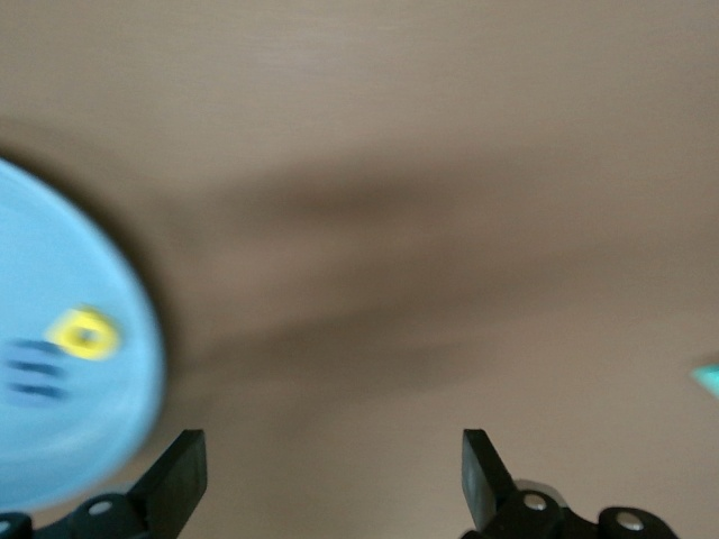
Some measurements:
I want the one farther from the camera, point (x=618, y=387) or point (x=144, y=329). Point (x=618, y=387).
Between the blurred blue letter seen at (x=34, y=374) and point (x=229, y=256), what's the distance? 121 mm.
What depth does the camera see the blurred blue letter seen at (x=34, y=374) at? 225 mm.
Can you tell how far point (x=586, y=263) is from the camera? 238 mm.
Which is further off, point (x=647, y=483) or point (x=317, y=262)? Point (x=647, y=483).
does the camera sit more than 100 mm from point (x=229, y=256) Yes.
Would you say point (x=20, y=152) lies more than 400 mm from where the camera is? No.
